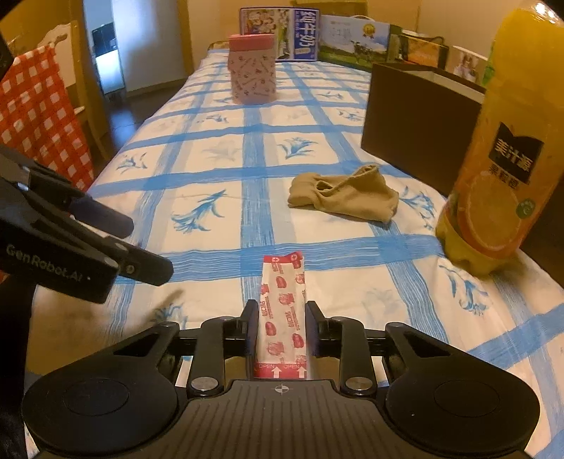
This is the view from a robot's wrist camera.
Where along the depth axis is the spot at (407, 239), counting from the camera?
=> Approximately 21.3 centimeters.
Where along the depth axis is the spot at (405, 222), counting from the camera?
=> Approximately 22.7 centimeters.
Where along the depth axis is the spot at (148, 179), counting from the camera?
=> Approximately 27.2 centimeters.
Where along the depth axis is the spot at (96, 220), counting from the camera?
=> Approximately 16.0 centimeters.
Where along the depth axis is the spot at (301, 238), counting from the camera?
=> Approximately 21.2 centimeters.
Where along the depth axis is the spot at (108, 117), counting from the camera?
=> Approximately 204.8 centimeters.
